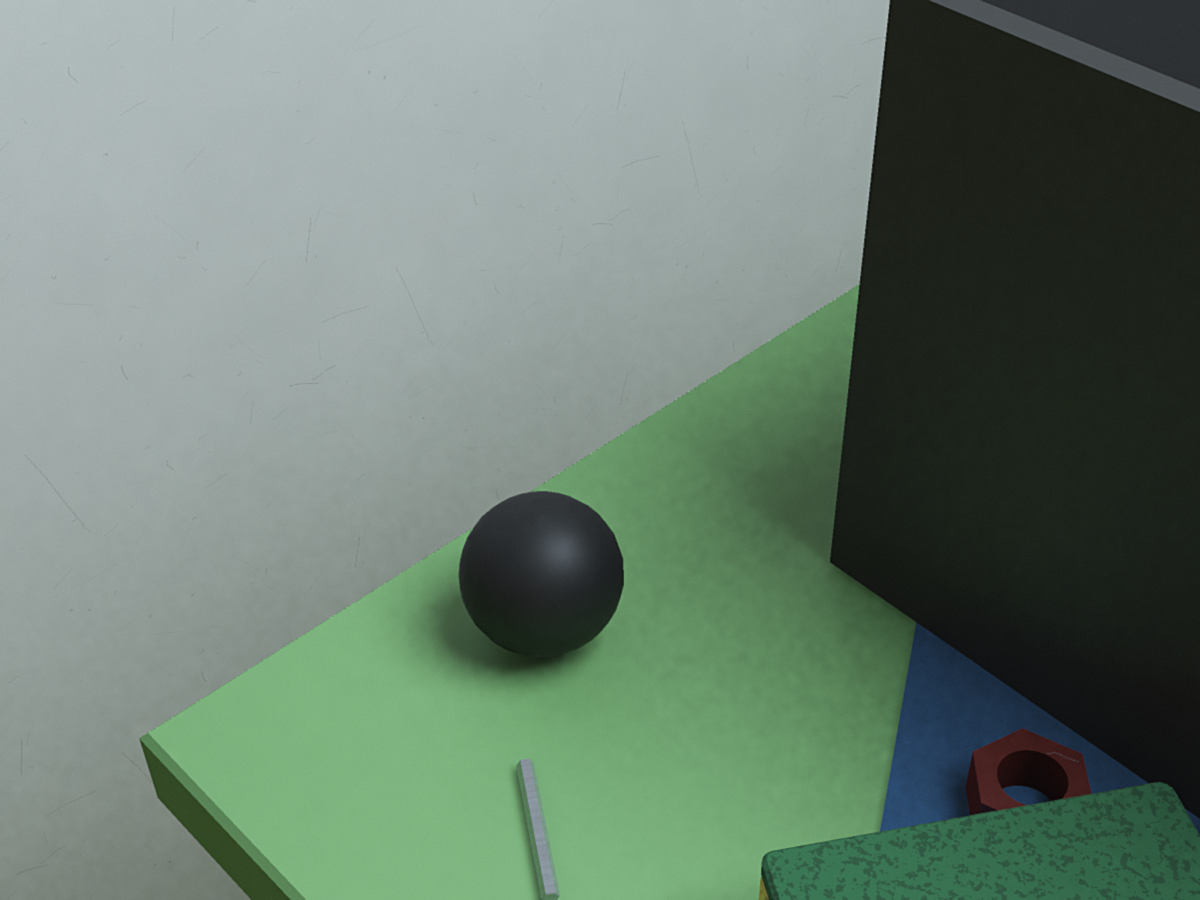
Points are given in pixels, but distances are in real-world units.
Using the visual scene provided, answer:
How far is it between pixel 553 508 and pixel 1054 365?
5.04 inches

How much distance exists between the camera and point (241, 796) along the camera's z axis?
399 millimetres

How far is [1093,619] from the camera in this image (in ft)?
1.260

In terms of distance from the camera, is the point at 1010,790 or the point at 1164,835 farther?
the point at 1010,790

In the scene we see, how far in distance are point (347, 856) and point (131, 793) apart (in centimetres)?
52.4

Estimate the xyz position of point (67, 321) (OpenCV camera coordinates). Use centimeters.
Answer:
(-22.6, -5.4, 69.5)

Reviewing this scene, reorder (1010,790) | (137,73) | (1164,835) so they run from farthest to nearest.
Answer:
(137,73)
(1010,790)
(1164,835)

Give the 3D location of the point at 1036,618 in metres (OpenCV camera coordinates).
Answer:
(0.106, 0.041, 0.399)

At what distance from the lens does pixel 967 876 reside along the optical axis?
0.336 meters

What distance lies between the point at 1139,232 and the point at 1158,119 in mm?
25

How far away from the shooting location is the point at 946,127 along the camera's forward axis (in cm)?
34.9

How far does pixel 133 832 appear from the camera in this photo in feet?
2.895

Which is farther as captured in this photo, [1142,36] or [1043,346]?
[1142,36]

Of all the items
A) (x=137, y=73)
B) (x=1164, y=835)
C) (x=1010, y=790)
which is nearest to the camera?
(x=1164, y=835)

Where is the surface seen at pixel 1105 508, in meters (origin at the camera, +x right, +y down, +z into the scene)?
(0.112, 0.013, 0.365)

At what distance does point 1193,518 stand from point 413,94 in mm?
508

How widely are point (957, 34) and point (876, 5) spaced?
0.697 meters

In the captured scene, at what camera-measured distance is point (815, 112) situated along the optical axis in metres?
1.009

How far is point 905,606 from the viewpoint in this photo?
437 millimetres

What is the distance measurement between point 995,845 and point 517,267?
58.4cm

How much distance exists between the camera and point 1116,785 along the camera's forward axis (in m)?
0.395

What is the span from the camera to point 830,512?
471 millimetres
